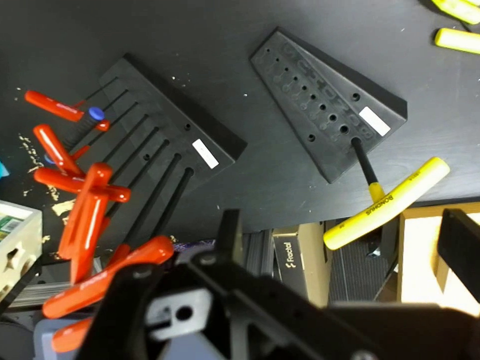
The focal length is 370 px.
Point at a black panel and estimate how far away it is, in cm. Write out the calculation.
Position in the image: (320, 122)
Opposite edges: (274, 30), (372, 149)
Size in pixels = √((372 − 274)² + (149 − 30)²) = 154 px
Physical size ≈ 19.4 cm
Distance from the camera = focal length × physical size ÷ size in pixels = 370 × 19.4 ÷ 154 = 46.6 cm
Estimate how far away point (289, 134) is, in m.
0.523
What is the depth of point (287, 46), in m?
0.446
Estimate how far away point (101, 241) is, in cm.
62.0
